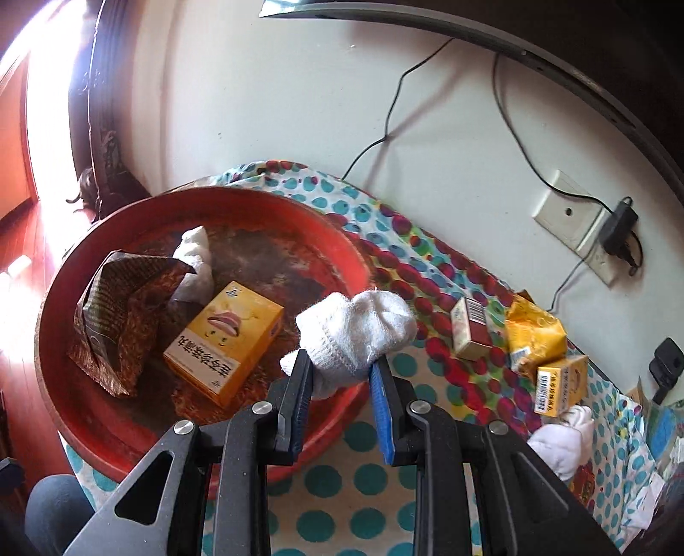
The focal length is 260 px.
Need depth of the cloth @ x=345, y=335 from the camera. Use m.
0.112
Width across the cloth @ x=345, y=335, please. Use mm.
50
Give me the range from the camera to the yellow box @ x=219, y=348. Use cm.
16.1
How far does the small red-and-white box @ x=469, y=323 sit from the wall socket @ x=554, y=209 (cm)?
22.2
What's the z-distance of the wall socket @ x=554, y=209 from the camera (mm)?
262
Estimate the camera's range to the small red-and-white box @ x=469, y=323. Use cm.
24.0
